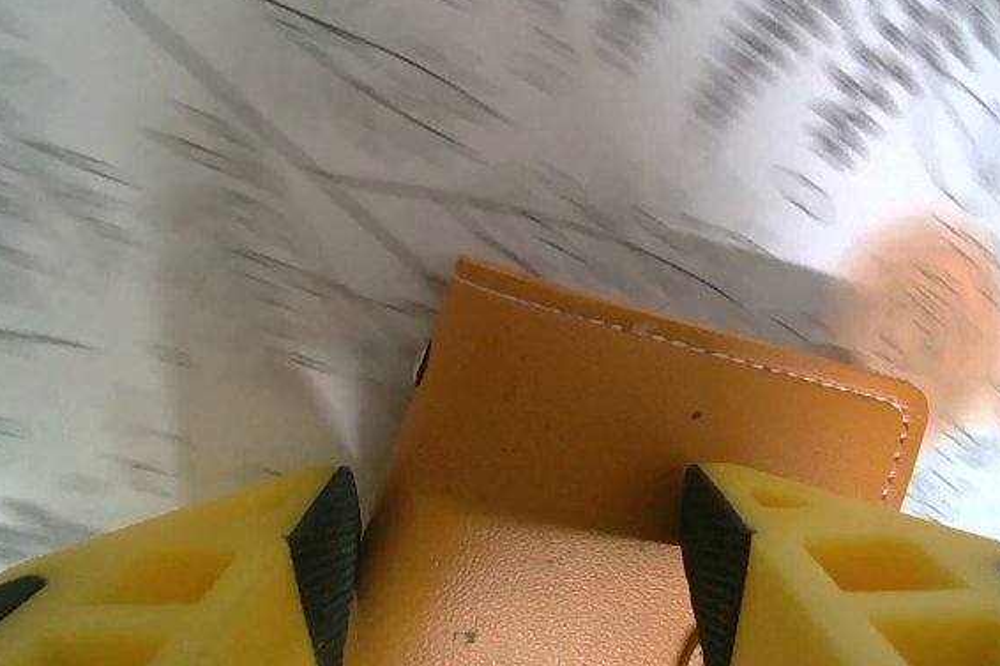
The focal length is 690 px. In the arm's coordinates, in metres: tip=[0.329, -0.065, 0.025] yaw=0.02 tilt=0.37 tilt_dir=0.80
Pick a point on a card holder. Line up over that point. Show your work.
Card holder: pixel (642, 405)
Spot straight below the gripper: (519, 496)
Error right in the picture ~ 0.015 m
Error up in the picture ~ 0.014 m
Picture right, in the arm's axes = (cos(yaw), sin(yaw)) = (cos(0.02), sin(0.02)) = (1.000, 0.020)
Picture up, in the arm's axes = (-sin(yaw), cos(yaw)) = (-0.020, 1.000)
Move = error right * picture right + error up * picture up = 0.015 * (1.000, 0.020) + 0.014 * (-0.020, 1.000) = (0.015, 0.014) m
Target = tip + move = (0.329, -0.065) + (0.015, 0.014) = (0.344, -0.051) m
Distance to move = sqrt(0.015**2 + 0.014**2) = 0.021 m
Lined up to begin with (within 0.02 m)? 0.021 >= 0.02, so no
